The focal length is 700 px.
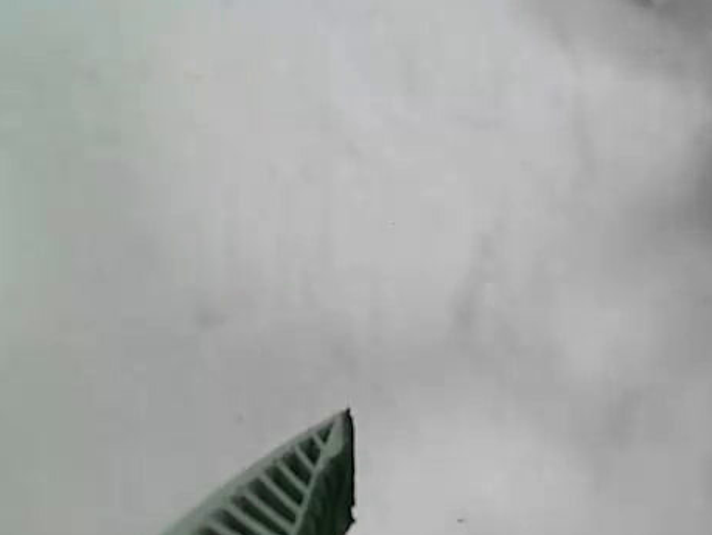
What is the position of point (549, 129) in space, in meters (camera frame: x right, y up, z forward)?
(0.049, 0.035, 0.178)

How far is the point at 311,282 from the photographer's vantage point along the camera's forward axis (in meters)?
0.182

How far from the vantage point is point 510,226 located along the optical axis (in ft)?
0.576

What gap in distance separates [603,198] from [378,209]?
0.185 ft

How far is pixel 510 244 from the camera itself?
175 mm

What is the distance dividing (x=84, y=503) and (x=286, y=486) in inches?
4.03

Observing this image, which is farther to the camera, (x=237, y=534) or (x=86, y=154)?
(x=86, y=154)

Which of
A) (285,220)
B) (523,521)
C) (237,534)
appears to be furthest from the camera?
(285,220)

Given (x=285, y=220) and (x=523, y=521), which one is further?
(x=285, y=220)

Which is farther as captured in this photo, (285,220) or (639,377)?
(285,220)

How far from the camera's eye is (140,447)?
181 millimetres

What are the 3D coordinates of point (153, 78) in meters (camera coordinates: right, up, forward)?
(-0.055, 0.051, 0.200)

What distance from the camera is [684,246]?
0.167 meters

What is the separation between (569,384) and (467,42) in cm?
9.2

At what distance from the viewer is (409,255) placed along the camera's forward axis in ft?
0.586

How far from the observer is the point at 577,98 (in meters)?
0.178

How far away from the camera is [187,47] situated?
0.200 meters

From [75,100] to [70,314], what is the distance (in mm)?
60

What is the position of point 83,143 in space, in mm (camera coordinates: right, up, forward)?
(-74, 33, 200)

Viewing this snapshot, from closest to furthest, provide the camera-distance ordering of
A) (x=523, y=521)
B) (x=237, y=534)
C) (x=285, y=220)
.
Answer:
(x=237, y=534)
(x=523, y=521)
(x=285, y=220)

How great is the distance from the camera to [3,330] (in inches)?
7.63

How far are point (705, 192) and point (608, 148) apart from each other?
2.5 centimetres

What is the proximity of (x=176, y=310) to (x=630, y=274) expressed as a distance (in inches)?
4.55
